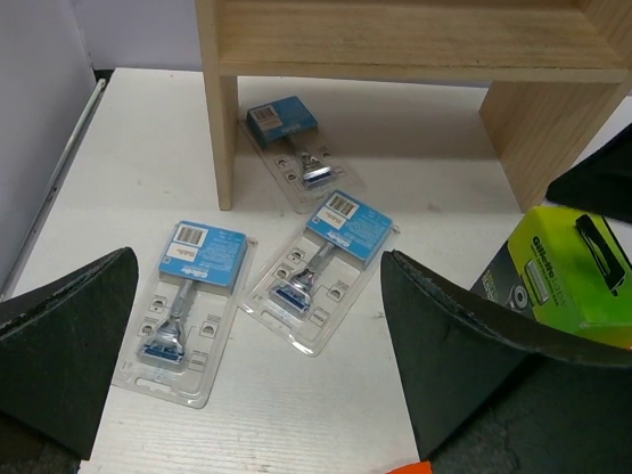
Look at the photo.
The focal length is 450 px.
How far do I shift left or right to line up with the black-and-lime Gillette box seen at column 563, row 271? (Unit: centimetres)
right by 20.0 cm
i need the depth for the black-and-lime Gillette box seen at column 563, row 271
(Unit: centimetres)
30.2 cm
